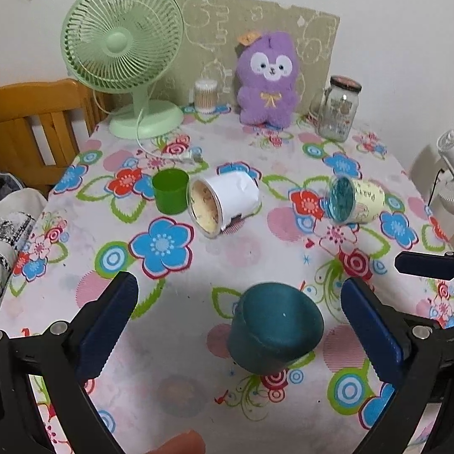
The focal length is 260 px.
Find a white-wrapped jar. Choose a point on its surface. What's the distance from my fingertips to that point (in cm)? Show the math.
Where the fingertips would meet: pixel (237, 269), depth ~ 13.1 cm
White-wrapped jar: pixel (223, 203), depth ~ 29.0 cm
Ahead = object depth - fingertip depth = 29.0 - 13.1 = 15.9 cm
Right of the fingertips ~ -1.6 cm
Down from the fingertips ~ -3.3 cm
Straight-line distance = sqrt(ahead**2 + right**2 + down**2) = sqrt(15.9**2 + (-1.6)**2 + (-3.3)**2) = 16.3 cm
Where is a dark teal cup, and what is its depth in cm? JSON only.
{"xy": [273, 327], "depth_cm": 14.9}
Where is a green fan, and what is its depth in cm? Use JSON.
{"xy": [124, 55], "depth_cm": 32.9}
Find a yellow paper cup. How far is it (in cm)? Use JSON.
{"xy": [355, 199], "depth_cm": 31.8}
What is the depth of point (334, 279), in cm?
29.4
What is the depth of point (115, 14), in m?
0.28
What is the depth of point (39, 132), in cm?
59.2
